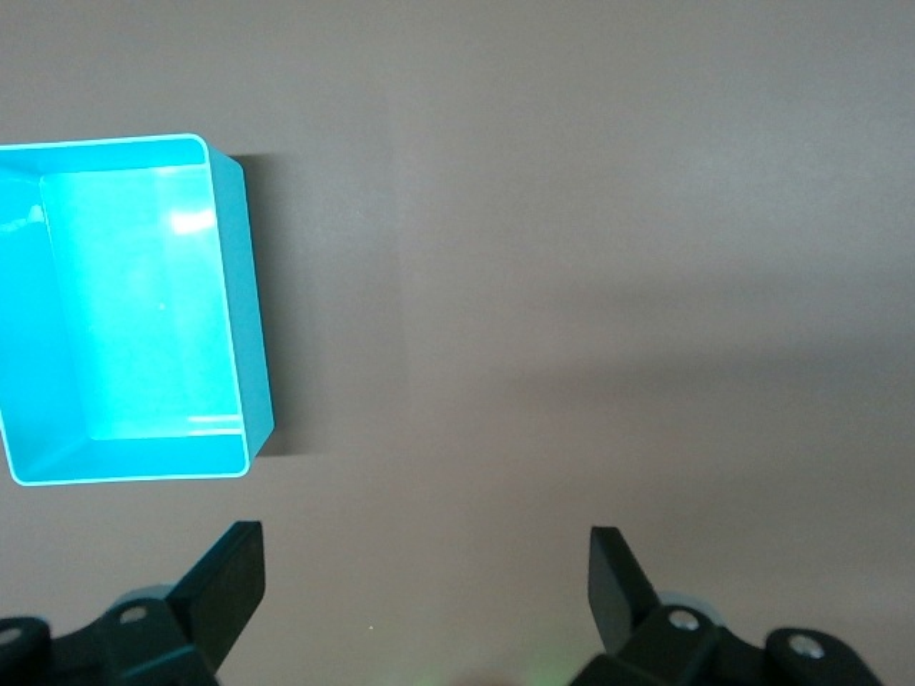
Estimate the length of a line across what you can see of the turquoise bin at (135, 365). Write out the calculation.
Physical size ≈ 32.6 cm
Edges: (124, 139), (138, 479)
Size in the image = √((138 - 124)² + (479 - 139)²) = 340 px
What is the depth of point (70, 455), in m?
0.60
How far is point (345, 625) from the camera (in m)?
0.69
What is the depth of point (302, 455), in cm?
64.3
